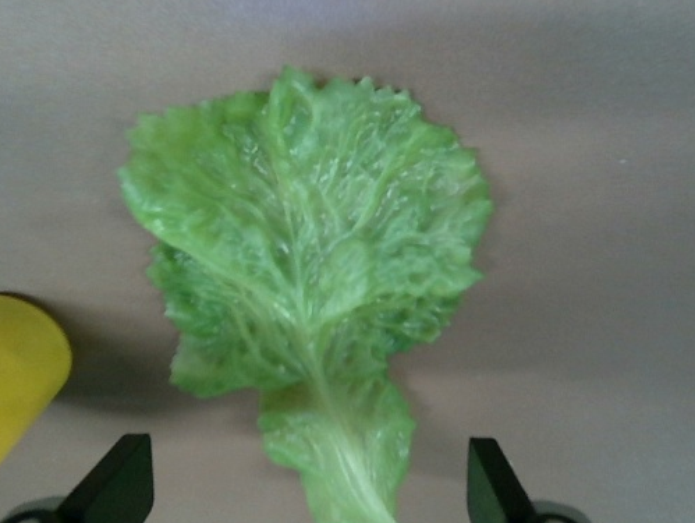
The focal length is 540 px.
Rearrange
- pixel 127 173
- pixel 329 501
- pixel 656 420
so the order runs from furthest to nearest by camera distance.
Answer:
pixel 656 420 → pixel 329 501 → pixel 127 173

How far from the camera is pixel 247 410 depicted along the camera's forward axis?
0.714 feet

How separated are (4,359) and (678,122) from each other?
229 millimetres

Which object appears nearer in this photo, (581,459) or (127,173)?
(127,173)

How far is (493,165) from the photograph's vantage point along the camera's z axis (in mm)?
174

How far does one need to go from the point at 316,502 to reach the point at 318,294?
0.08m

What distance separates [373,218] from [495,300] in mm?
58

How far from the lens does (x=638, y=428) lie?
8.55 inches

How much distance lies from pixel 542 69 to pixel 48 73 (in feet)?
0.50

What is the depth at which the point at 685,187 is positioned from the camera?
175 millimetres

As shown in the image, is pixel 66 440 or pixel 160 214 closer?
pixel 160 214

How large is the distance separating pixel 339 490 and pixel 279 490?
0.06 metres

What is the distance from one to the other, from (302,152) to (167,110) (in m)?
0.04

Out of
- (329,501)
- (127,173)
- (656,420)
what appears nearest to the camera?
(127,173)

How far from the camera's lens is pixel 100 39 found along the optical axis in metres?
0.16

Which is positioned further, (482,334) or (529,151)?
(482,334)

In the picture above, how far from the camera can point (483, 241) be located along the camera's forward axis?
0.19 metres

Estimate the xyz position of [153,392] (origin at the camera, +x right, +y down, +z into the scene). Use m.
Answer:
(-0.077, 0.052, 0.214)

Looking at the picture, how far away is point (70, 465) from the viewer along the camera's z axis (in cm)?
23.1

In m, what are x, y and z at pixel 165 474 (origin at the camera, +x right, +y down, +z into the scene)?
(-0.078, 0.092, 0.232)

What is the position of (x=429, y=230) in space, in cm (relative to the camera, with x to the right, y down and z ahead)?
(2.6, -1.0, 17.3)

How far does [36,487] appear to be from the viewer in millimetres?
237

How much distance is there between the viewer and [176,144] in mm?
159
